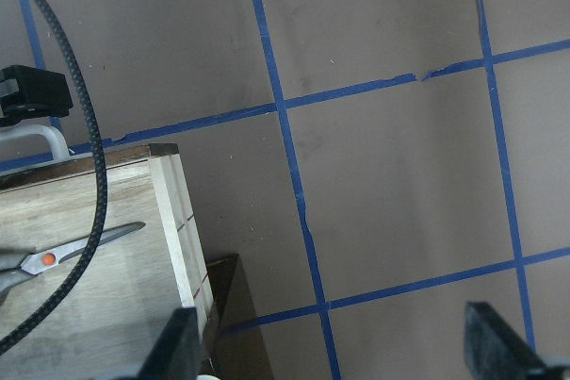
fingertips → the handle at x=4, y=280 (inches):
12.9
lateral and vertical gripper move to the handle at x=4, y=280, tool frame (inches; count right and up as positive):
[-10.1, -2.6]
